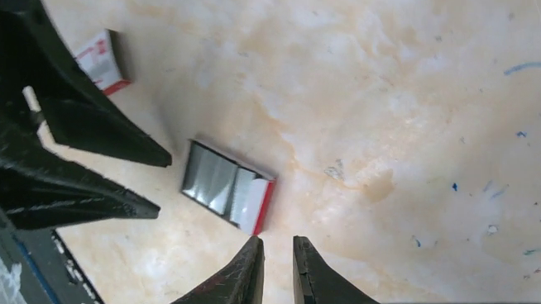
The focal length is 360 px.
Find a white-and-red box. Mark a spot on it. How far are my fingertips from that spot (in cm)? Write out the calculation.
Where the fingertips would meet: at (279, 242), depth ≈ 14.9 cm
White-and-red box: at (99, 54), depth ≈ 26.4 cm
Ahead = object depth − fingertip depth = 26.4 − 14.9 = 11.5 cm
Right of the fingertips ≈ -13.7 cm
Down from the fingertips ≈ -12.4 cm
Distance = √(ahead² + right² + down²) = √(11.5² + (-13.7)² + (-12.4)²) = 21.8 cm
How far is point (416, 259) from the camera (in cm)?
18.7
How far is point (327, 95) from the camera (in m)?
0.195
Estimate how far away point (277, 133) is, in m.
0.215
